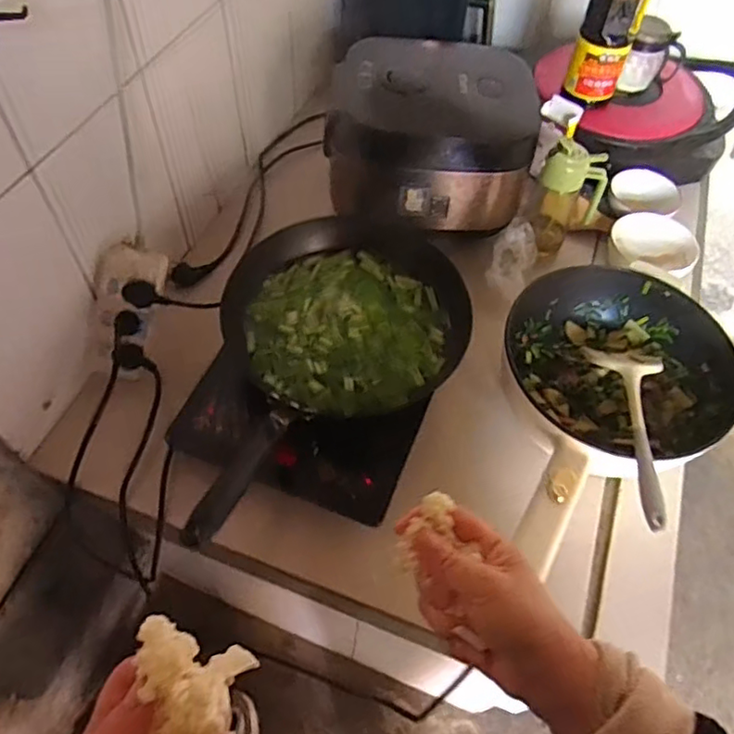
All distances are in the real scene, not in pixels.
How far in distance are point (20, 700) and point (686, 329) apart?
114.1 centimetres

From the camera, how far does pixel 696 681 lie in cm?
124.3

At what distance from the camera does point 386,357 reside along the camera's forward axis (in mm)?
743

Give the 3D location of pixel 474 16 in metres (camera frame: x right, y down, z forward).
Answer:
(0.222, -0.727, 1.259)

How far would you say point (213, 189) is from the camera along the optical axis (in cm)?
97.4

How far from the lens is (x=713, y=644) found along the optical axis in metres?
1.271

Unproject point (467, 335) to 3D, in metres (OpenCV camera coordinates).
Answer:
(0.122, -0.039, 0.736)

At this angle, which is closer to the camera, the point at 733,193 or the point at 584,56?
the point at 584,56

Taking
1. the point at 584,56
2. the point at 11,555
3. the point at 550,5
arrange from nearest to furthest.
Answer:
the point at 11,555, the point at 584,56, the point at 550,5

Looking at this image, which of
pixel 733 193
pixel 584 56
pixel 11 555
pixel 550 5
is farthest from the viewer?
pixel 733 193

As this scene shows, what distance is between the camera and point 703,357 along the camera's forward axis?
2.507ft

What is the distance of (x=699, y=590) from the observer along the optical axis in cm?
131.7

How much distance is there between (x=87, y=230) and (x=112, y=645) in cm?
85.9

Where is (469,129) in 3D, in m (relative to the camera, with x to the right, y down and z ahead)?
(0.140, -0.324, 0.828)

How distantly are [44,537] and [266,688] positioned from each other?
2.024ft

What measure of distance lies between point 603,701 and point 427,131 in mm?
693

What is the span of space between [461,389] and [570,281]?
0.221m

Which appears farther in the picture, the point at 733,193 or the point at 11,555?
the point at 733,193

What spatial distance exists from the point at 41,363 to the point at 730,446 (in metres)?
1.529

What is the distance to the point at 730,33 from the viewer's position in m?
1.201

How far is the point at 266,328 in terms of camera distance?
0.759 meters

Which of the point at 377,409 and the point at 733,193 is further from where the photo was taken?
the point at 733,193

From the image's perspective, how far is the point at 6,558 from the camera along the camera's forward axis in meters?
0.790
